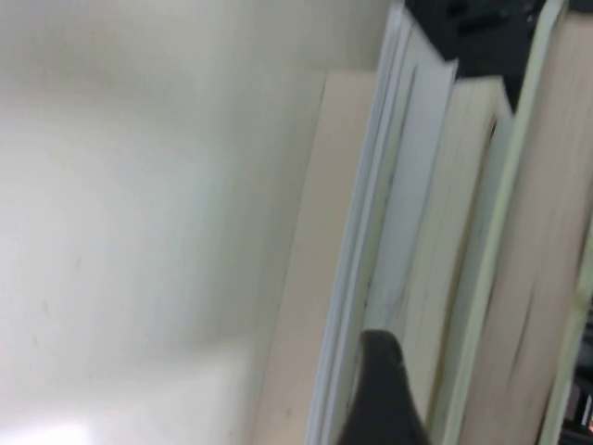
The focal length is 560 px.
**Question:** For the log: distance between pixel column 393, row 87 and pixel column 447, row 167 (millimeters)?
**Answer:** Straight line: 38 mm.

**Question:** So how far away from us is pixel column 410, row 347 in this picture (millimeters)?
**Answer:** Maybe 212 mm.

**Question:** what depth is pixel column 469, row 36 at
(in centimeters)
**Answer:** About 31.7 cm.

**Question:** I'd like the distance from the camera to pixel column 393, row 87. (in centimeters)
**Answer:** The depth is 21.7 cm.

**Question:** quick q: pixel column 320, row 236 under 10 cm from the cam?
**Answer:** No.

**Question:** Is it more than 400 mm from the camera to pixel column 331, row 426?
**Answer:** No.

